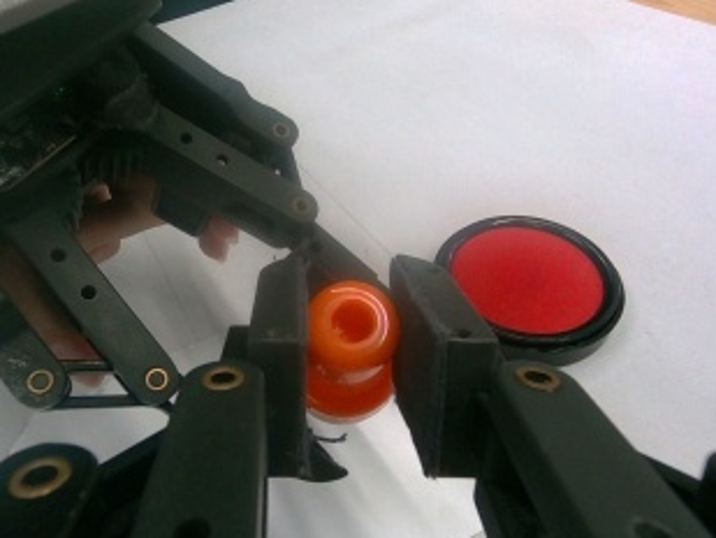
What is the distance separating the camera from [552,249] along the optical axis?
21.1 centimetres

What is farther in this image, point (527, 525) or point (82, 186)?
point (82, 186)

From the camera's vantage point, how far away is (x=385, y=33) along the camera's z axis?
15.07 inches

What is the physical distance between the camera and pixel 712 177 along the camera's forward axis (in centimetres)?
25.7

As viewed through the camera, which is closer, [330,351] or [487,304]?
[330,351]

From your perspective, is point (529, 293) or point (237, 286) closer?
point (529, 293)

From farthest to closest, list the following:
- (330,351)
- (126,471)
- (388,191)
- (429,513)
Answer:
(388,191) > (429,513) > (330,351) > (126,471)

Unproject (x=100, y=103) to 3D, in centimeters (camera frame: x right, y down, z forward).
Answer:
(-5.5, -3.6, 10.3)

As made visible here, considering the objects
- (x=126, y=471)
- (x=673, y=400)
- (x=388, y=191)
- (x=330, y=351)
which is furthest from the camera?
(x=388, y=191)

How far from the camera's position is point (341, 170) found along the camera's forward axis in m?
0.274

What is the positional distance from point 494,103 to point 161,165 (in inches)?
9.52

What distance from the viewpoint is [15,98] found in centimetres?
7.5

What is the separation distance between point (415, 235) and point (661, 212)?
11.1 cm

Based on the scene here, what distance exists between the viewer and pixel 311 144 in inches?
11.49

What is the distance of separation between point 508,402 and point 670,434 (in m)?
0.135

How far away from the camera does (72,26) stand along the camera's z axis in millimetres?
77

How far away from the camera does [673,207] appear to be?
243 mm

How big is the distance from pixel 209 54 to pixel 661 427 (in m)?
0.364

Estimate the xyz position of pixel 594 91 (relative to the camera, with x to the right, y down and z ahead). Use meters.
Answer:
(0.139, -0.105, 0.314)

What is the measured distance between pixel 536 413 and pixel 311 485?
0.381 feet

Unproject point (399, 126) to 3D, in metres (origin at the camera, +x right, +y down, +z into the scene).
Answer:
(0.024, -0.083, 0.299)

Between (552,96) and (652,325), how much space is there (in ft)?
0.551

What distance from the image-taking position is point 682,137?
27.9 centimetres
